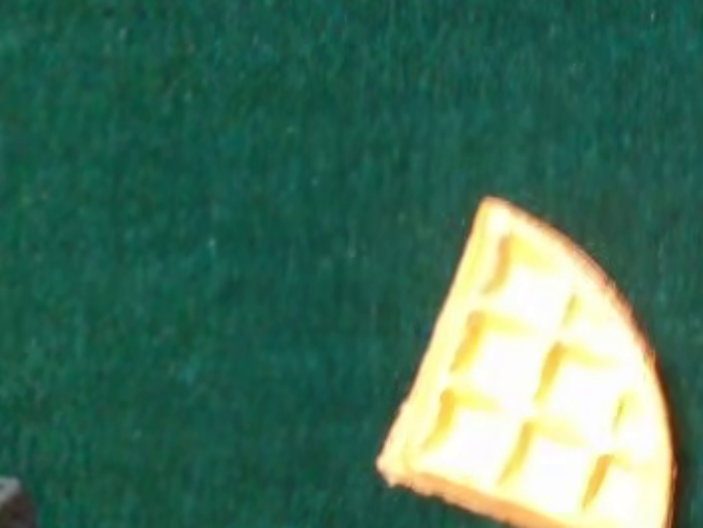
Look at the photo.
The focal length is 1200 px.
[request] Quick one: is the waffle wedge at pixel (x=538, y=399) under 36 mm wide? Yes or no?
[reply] No.
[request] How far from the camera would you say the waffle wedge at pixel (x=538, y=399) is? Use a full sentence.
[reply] From where the picture was taken, the waffle wedge at pixel (x=538, y=399) is about 33.5 cm away.
